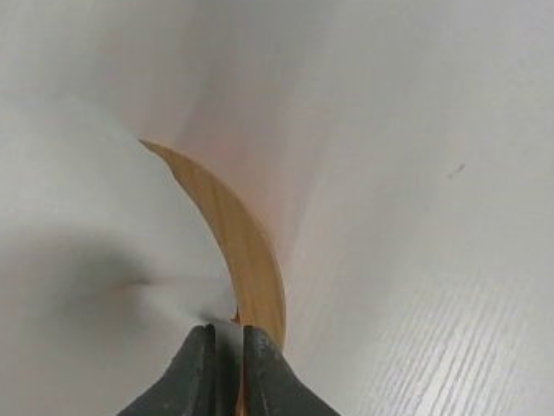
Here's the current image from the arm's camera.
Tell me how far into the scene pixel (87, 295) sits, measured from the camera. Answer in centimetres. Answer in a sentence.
Measured from the camera, pixel (87, 295) is 18.5 centimetres away.
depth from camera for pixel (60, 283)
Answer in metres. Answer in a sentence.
Seen from the camera, pixel (60, 283) lies at a depth of 0.178 metres.
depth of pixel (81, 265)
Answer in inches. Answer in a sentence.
Pixel (81, 265) lies at roughly 6.9 inches from the camera.
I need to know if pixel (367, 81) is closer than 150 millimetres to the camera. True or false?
false
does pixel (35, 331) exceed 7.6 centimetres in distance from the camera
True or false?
true
